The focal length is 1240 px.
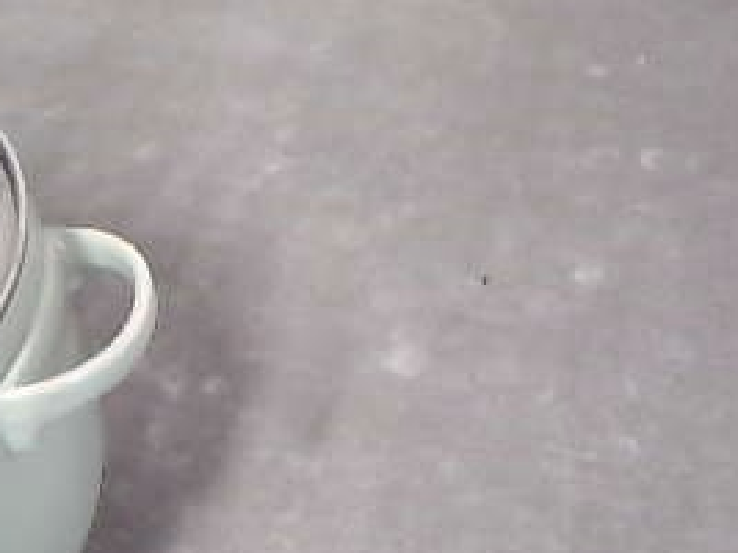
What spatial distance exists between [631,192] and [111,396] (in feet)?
0.809

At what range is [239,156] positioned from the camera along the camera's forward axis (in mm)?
605

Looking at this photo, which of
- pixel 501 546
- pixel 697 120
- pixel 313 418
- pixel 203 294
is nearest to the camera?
pixel 501 546

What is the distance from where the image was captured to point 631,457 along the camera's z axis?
46.2 cm

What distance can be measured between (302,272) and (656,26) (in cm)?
24.7

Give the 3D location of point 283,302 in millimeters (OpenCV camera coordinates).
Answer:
(-36, 11, 528)

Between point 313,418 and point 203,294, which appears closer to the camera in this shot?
point 313,418

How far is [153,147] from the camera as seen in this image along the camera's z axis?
61.0cm

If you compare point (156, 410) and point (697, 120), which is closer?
point (156, 410)

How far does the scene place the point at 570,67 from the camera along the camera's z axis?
648 mm

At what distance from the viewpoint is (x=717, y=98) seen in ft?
2.046

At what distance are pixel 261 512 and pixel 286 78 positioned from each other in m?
0.278

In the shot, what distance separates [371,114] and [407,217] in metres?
0.079

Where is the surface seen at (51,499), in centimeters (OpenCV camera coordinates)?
(-9.5, 6.7, 36.3)

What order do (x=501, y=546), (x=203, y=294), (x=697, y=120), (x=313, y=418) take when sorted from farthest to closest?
1. (x=697, y=120)
2. (x=203, y=294)
3. (x=313, y=418)
4. (x=501, y=546)

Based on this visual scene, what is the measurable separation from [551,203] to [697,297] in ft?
0.264

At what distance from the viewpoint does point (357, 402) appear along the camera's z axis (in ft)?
1.591

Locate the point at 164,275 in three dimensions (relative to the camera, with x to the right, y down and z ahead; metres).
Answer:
(-0.089, -0.001, 0.542)

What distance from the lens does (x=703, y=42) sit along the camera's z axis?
65.8 centimetres

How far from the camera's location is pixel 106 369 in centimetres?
33.2

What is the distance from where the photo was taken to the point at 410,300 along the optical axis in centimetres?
52.8

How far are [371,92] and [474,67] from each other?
0.177 ft

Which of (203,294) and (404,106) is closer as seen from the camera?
(203,294)
